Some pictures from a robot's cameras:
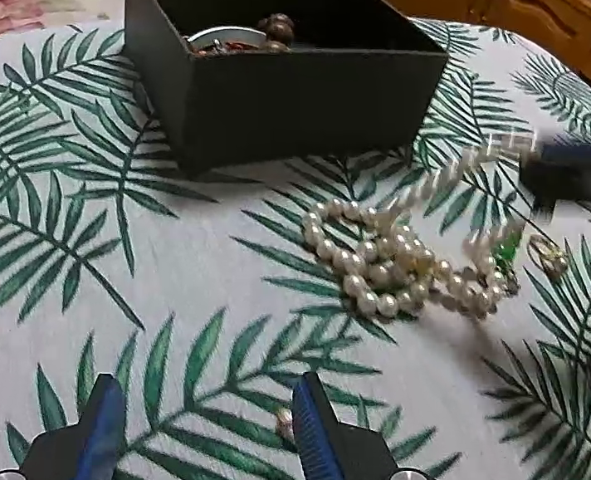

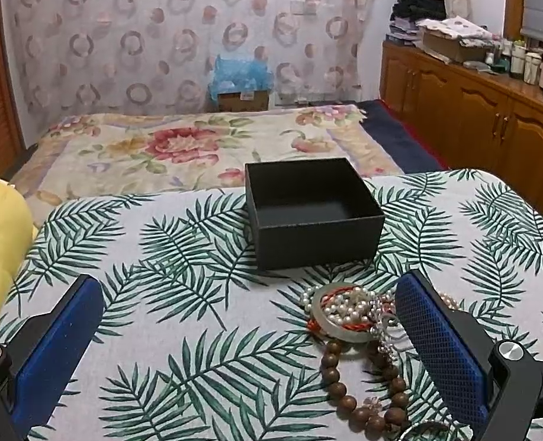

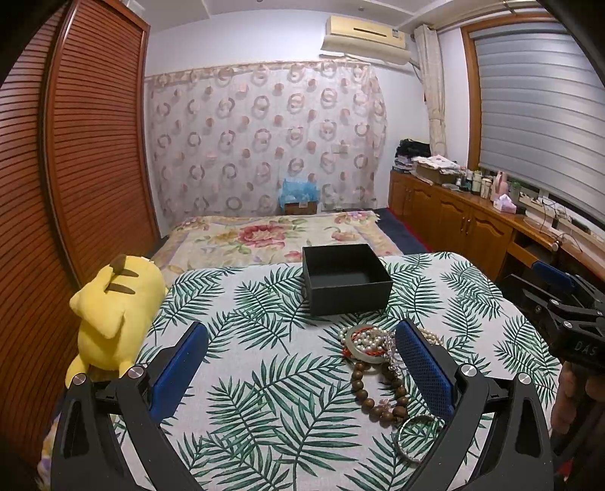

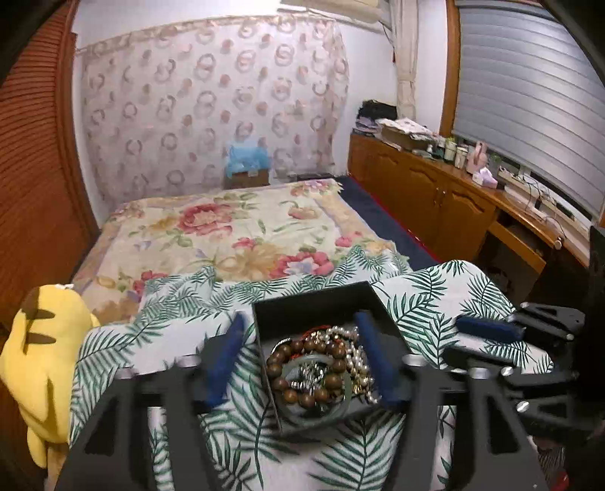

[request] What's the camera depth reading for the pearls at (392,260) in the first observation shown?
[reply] 195 mm
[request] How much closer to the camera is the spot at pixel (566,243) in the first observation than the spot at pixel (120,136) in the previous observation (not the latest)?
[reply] 500 mm
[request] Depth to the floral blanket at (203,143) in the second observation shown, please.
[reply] 1283 mm
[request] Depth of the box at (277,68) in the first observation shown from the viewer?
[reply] 189 mm
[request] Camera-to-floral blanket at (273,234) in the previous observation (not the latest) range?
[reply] 1314 mm
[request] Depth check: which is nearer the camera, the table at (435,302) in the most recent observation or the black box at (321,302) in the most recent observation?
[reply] the black box
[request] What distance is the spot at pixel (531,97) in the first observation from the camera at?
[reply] 362 mm
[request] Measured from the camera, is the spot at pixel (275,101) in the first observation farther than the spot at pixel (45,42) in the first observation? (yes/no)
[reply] no
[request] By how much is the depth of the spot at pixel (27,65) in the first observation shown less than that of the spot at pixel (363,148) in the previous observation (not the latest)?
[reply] 1817 mm
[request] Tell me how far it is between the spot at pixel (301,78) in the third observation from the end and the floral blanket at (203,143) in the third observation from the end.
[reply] 1189 mm
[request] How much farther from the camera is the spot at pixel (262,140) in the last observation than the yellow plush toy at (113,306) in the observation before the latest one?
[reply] 1359 mm
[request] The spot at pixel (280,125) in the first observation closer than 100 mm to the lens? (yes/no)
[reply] no
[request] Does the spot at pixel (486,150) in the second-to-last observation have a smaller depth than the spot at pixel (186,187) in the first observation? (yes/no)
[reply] no
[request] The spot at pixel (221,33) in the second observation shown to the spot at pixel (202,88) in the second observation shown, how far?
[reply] 367 mm
